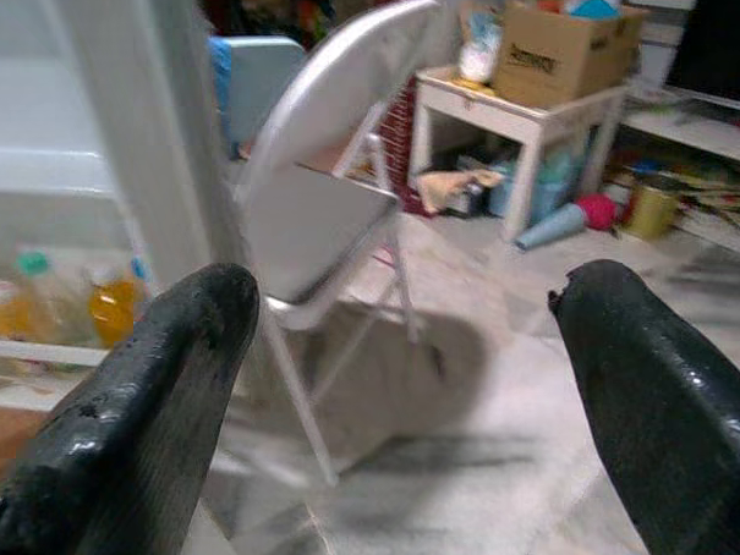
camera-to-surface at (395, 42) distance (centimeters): 59.0
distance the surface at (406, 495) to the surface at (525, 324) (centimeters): 55.2
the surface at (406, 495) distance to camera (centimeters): 88.2
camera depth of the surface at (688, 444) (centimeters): 6.3
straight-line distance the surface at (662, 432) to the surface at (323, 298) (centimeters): 65.9
